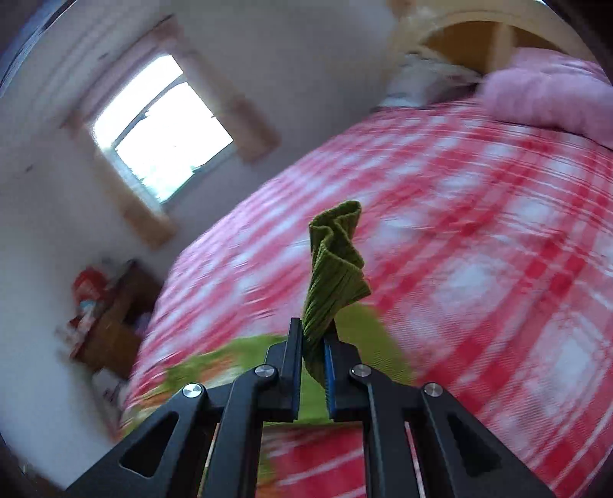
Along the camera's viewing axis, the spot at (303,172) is 0.950 m out.
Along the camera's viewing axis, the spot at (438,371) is 0.191 m out.
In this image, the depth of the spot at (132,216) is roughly 1.751 m.
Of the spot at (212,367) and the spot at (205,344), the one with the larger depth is the spot at (205,344).
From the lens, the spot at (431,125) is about 0.584 m away.
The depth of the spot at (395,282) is 0.302 m.
